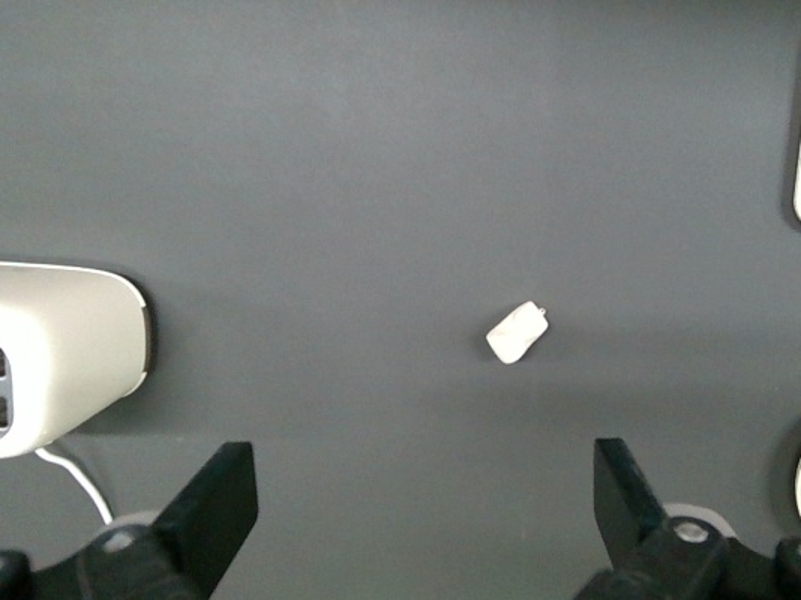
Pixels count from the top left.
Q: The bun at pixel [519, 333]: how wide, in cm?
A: Probably around 3.8 centimeters.
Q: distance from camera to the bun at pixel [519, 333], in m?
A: Looks like 0.583 meters.
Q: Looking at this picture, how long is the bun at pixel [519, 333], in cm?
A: 6.7 centimeters or so.
